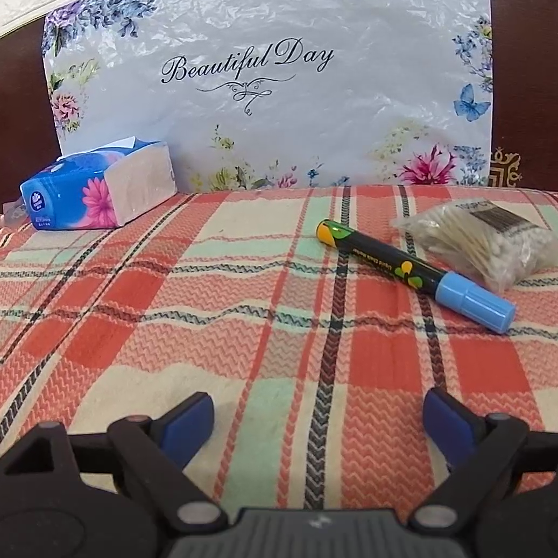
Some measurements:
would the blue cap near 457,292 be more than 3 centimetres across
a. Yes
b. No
b
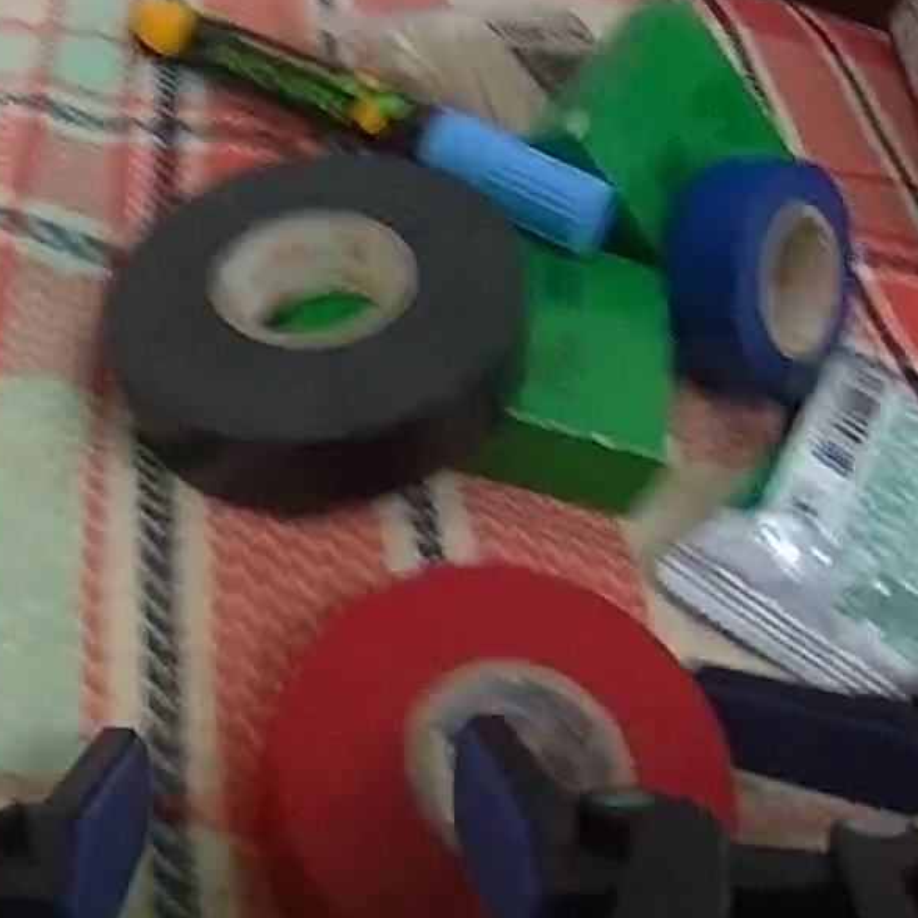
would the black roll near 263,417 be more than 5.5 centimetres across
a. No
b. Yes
b
